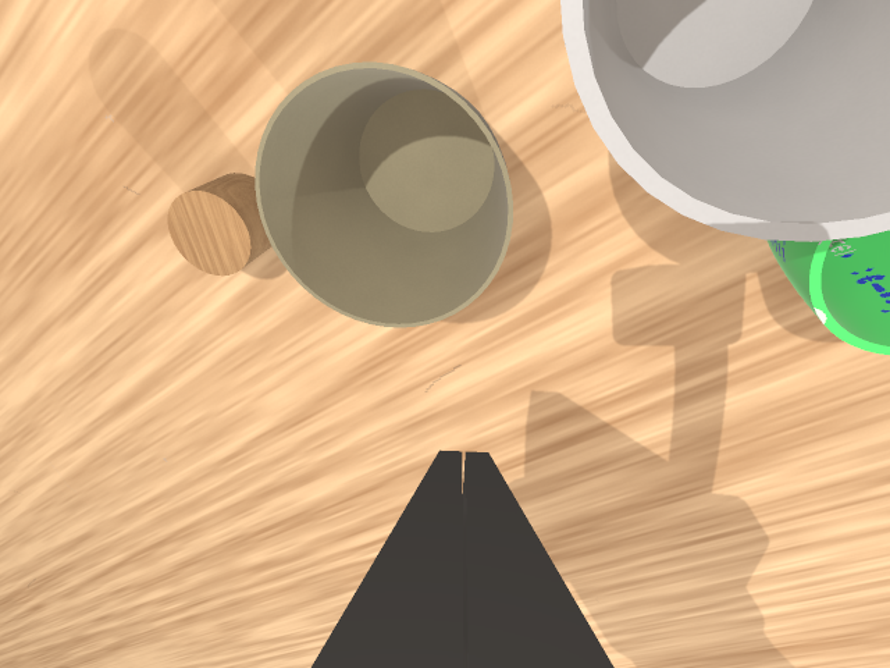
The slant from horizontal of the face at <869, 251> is 81 degrees.
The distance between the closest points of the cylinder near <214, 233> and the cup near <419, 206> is 1.2 inches.
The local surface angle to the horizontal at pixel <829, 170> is 82 degrees.
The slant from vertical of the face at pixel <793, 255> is 2 degrees.
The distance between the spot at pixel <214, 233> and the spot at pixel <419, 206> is 2.8 inches.
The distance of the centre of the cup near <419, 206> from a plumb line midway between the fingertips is 2.2 inches.
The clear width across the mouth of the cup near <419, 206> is 2.5 inches.
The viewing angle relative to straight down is 32 degrees.
